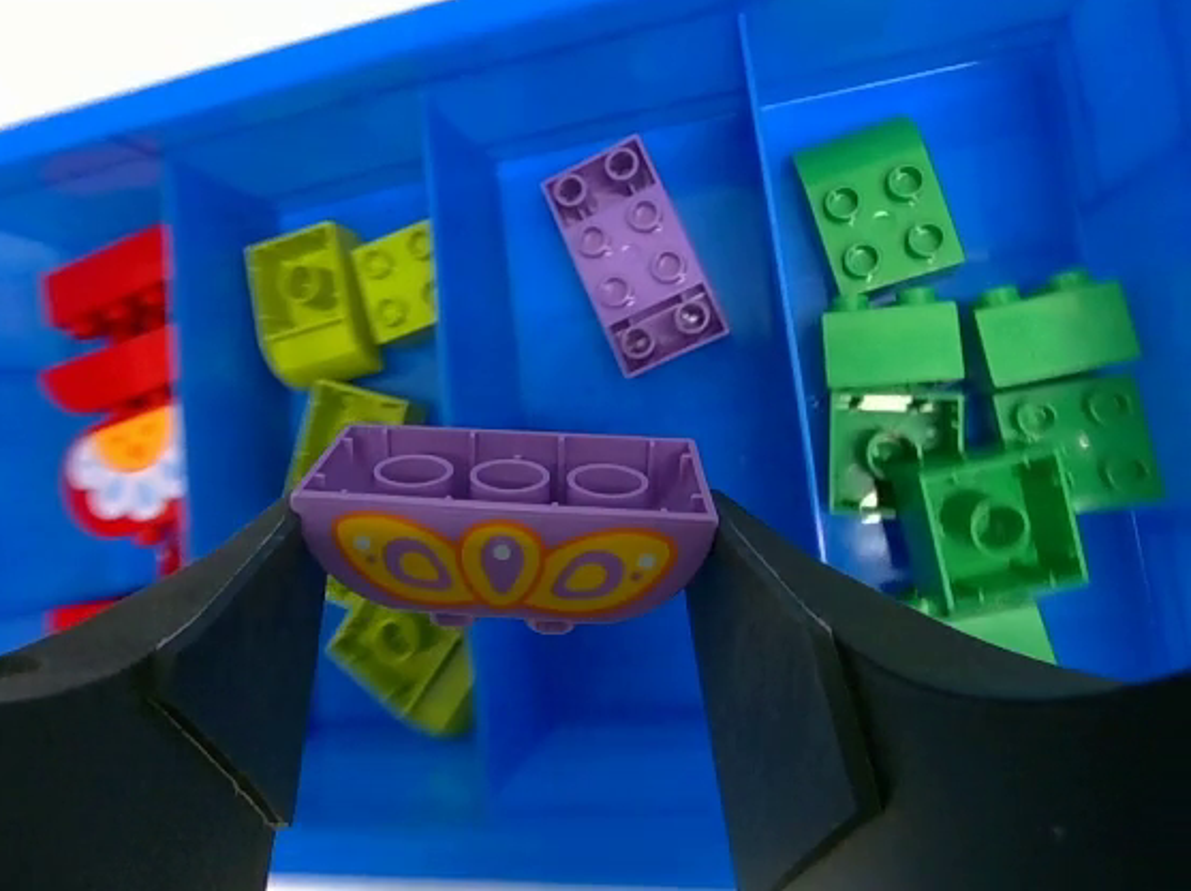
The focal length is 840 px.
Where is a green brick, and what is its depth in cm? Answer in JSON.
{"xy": [871, 184], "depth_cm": 22.1}
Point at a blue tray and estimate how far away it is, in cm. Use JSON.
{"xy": [980, 3], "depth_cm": 20.2}
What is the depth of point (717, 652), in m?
0.079
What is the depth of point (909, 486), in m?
0.197
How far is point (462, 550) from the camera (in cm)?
12.2
